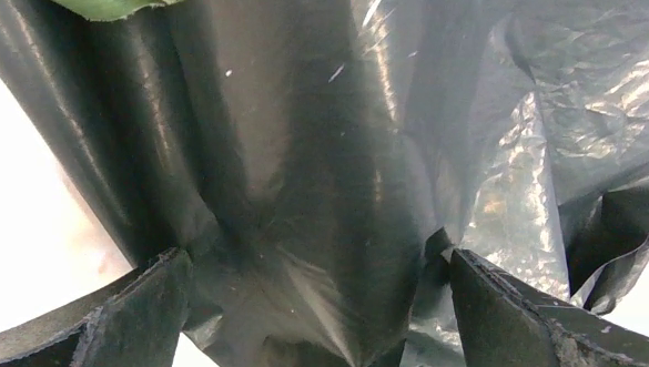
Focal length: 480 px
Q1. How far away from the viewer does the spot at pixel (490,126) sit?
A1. Approximately 13.5 cm.

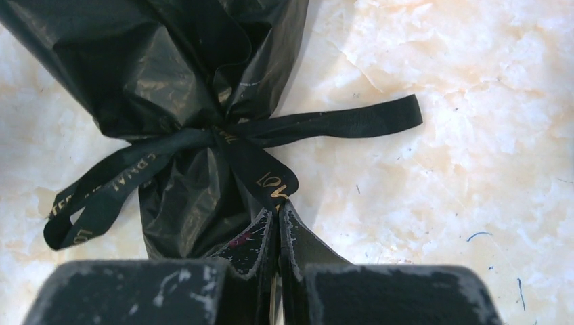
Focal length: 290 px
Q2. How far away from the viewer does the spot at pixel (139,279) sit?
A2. Approximately 3.2 cm.

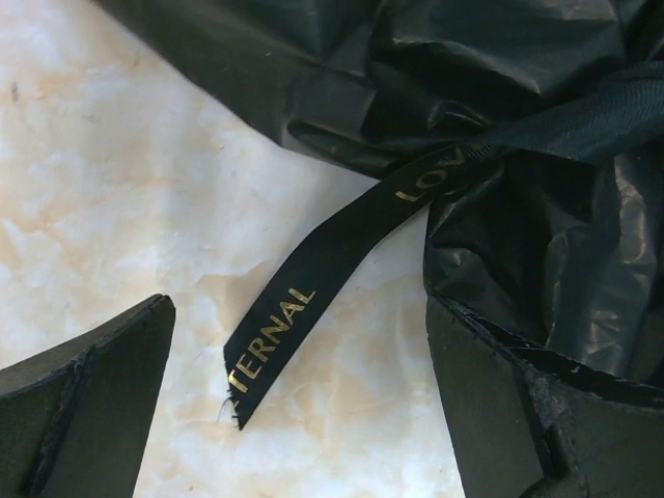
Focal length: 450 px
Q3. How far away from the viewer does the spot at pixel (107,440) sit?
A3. Approximately 9.6 cm.

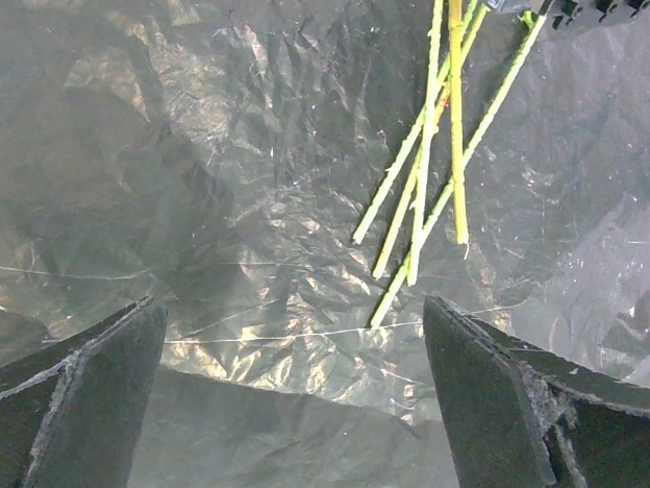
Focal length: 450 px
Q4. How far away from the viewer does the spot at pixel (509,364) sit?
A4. Approximately 9.1 cm.

